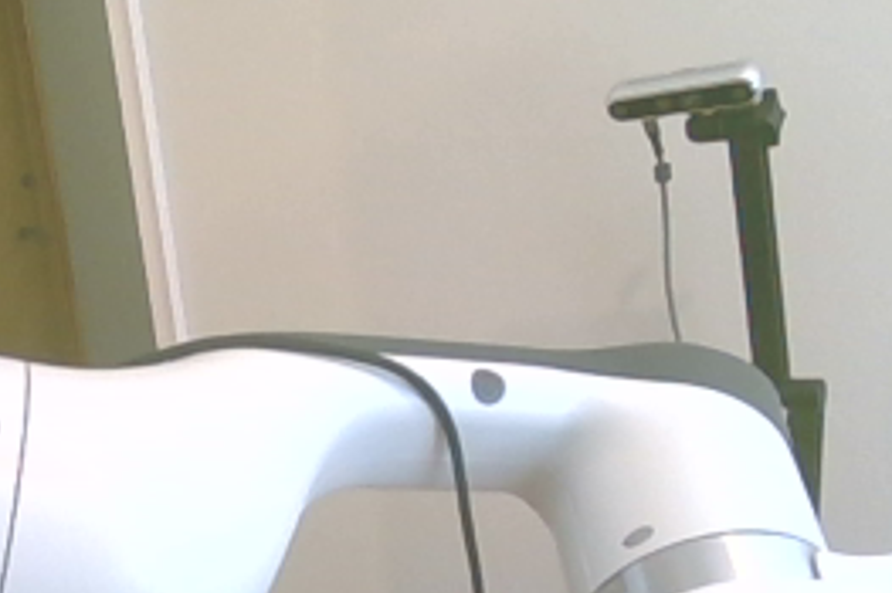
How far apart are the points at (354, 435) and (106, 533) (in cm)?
13.0
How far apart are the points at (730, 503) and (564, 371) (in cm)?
7.9
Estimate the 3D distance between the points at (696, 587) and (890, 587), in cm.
6.6
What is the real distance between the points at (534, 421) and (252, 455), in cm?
14.4
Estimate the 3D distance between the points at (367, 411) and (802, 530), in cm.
15.6
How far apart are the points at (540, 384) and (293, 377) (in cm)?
10.9
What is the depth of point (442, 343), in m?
0.488
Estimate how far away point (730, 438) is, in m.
0.483
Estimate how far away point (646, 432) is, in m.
0.489
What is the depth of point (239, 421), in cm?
40.3
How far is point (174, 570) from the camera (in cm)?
36.6
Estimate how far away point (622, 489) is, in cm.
48.3
